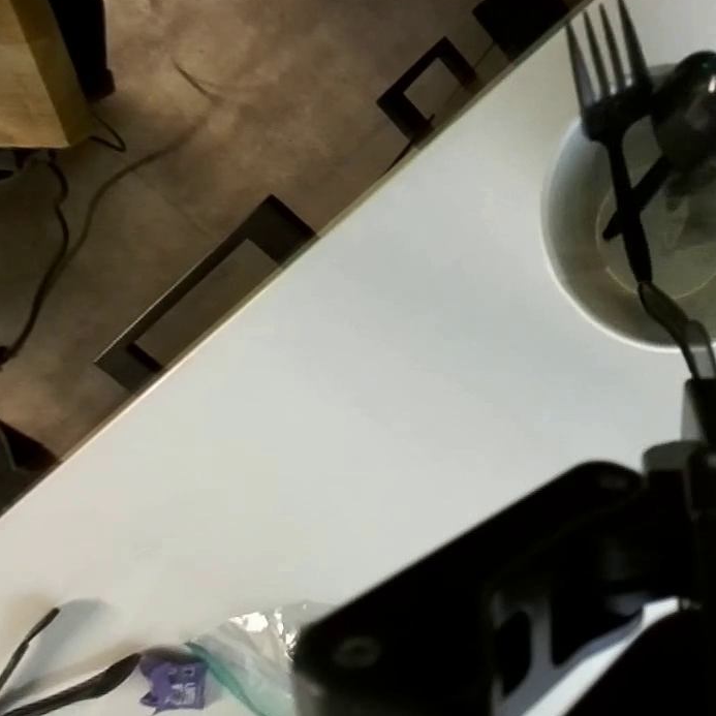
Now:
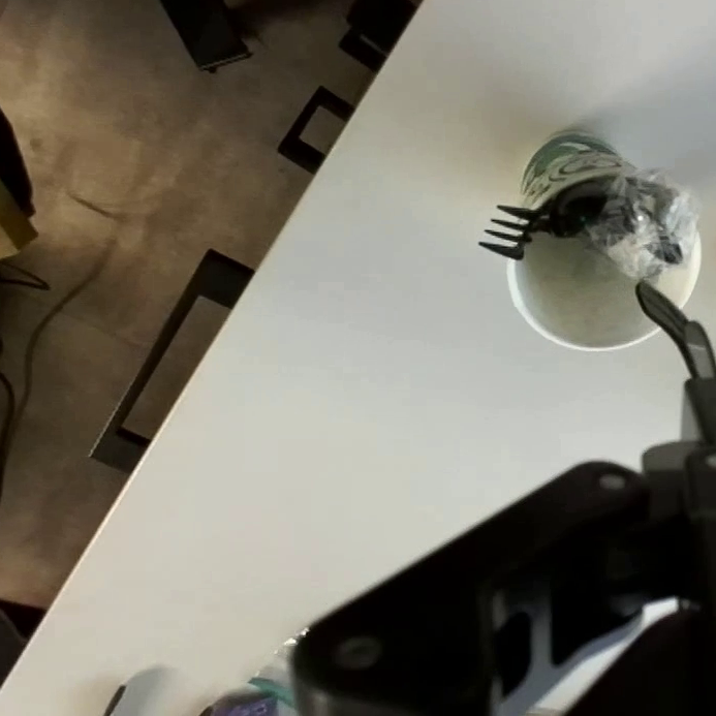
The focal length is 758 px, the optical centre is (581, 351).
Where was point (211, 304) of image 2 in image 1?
[259, 252]
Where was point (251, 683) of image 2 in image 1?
[186, 645]
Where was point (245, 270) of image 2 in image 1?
[305, 229]
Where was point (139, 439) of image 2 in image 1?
[151, 363]
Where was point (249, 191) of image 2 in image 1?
[348, 110]
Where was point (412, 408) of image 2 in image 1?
[428, 438]
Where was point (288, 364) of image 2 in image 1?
[310, 356]
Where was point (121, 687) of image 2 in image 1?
[54, 609]
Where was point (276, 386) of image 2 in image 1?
[290, 374]
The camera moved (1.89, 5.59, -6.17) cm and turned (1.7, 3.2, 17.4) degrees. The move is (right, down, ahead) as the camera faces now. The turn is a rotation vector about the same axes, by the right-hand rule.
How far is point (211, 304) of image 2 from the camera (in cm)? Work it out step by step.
Same point in image 1: (259, 252)
Lens distortion: small
Corrected for the turn = (259, 252) rotated by (-1.7, -3.2, -17.4) degrees = (197, 382)
Shift in y = 382 − 304 = 78 px
Pixels from centre = 382 − 351 = 31 px
Depth = (focal length × move down − pixels from centre × move ahead) / shift = (758 × 5.59 − 31 × (-6.17)) / 78 = (4237.22 − (-191.27)) / 78 = 4428.49 / 78 = 56.8 cm
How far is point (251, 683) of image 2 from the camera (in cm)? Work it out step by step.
Same point in image 1: (186, 645)
Lens distortion: small
Corrected for the turn = (186, 645) rotated by (-1.7, -3.2, -17.4) degrees = (241, 796)
Shift in y = 796 − 683 = 113 px
Pixels from centre = 796 − 351 = 445 px
Depth = (focal length × move down − pixels from centre × move ahead) / shift = (758 × 5.59 − 445 × (-6.17)) / 113 = (4237.22 − (-2745.65)) / 113 = 6982.87 / 113 = 61.8 cm
